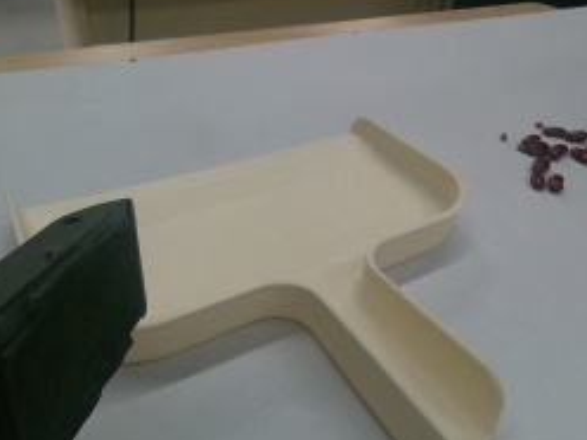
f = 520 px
### The spot at (557, 230) is how far from the camera? Give it in meters. Tell me briefly.
About 0.227 m from the camera.

### the depth at the spot at (382, 55)? Give it in meters. Tell me briefly.
0.422 m or so.

### In terms of distance from the camera, by what margin does the spot at (53, 119) exceed the spot at (353, 374)? Give it in meters. Tell me briefly.
0.147 m, approximately.

